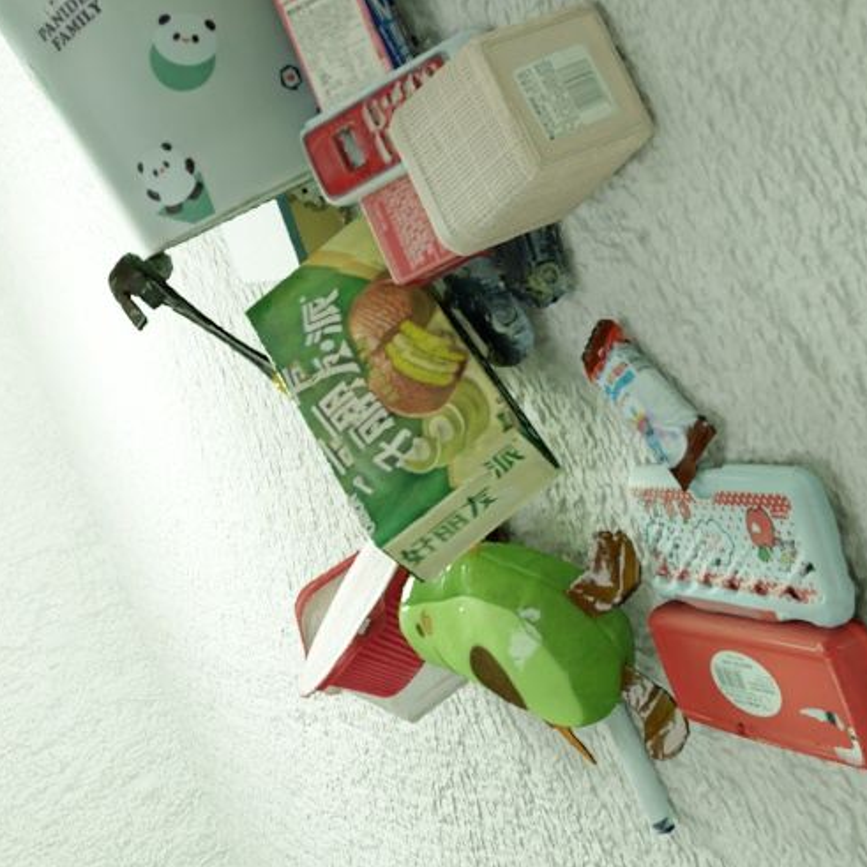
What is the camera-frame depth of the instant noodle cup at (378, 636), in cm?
136.0
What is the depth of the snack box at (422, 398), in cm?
103.7
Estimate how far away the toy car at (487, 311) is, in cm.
101.4
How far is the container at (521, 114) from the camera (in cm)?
83.2
